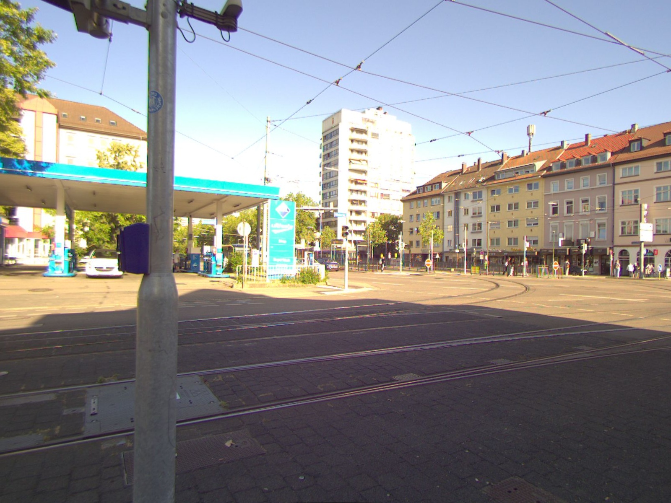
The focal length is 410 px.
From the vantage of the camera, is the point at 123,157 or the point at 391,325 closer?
the point at 391,325

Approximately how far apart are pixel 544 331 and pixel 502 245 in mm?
66265

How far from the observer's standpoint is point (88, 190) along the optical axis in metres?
24.1

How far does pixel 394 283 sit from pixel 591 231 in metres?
47.5

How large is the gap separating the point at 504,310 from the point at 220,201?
19557mm

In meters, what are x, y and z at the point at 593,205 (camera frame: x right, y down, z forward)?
(35.53, -6.08, 56.71)

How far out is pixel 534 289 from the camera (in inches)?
707

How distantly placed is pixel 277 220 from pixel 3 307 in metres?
10.9

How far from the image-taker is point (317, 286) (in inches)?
727

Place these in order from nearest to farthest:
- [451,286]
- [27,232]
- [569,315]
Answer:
[569,315] < [451,286] < [27,232]

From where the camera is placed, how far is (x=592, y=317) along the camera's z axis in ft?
31.3

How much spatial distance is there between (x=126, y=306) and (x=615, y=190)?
6131 cm

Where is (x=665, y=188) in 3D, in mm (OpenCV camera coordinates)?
(39811, -7322, 49638)

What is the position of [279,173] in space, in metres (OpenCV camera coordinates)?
(-4.14, -5.49, 30.48)

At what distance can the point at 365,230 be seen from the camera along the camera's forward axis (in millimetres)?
75349

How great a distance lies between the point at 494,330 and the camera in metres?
7.82

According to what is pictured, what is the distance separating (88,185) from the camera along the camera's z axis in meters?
22.2

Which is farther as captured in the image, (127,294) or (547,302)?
(127,294)

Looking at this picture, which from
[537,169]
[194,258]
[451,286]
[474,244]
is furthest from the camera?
[474,244]

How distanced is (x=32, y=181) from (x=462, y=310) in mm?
22208

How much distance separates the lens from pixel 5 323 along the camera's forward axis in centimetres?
788

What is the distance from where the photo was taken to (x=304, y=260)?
21138 mm

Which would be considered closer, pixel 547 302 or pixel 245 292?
pixel 547 302
